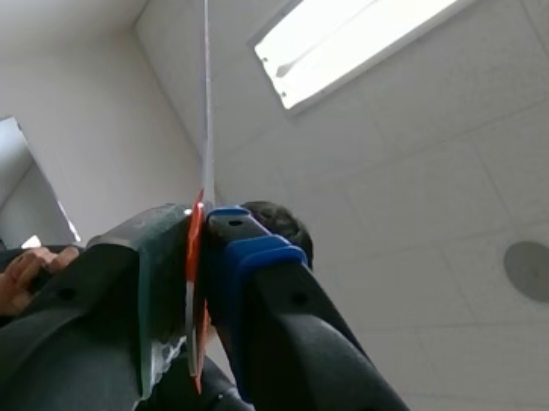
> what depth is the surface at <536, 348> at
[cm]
Roughly 172.0 centimetres.
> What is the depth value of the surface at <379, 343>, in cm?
Roughly 230.0 centimetres.
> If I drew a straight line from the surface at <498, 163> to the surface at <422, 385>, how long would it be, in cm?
Roughly 102.3 centimetres.
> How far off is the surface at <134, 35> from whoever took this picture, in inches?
Roughly 107.6 inches.
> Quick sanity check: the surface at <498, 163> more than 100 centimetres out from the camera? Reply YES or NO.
YES.
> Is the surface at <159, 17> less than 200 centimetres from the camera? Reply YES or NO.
NO.
